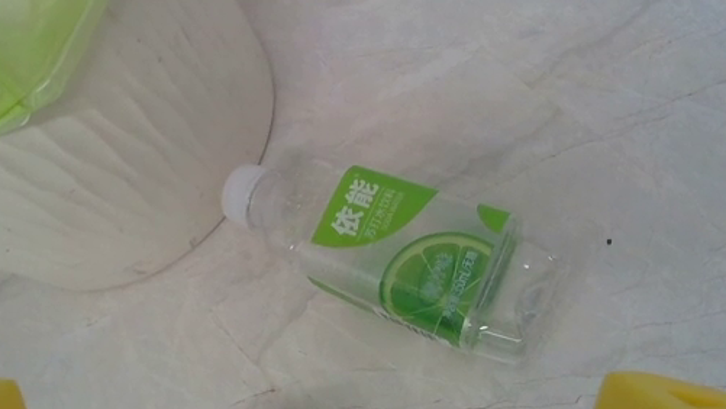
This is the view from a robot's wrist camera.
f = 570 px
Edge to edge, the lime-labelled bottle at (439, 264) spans 56 millimeters.
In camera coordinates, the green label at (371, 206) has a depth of 240 millimeters.
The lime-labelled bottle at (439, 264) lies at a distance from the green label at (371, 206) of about 38 millimeters.
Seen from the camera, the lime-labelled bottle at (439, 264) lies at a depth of 219 millimeters.
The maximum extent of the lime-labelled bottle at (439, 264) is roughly 156 millimeters.
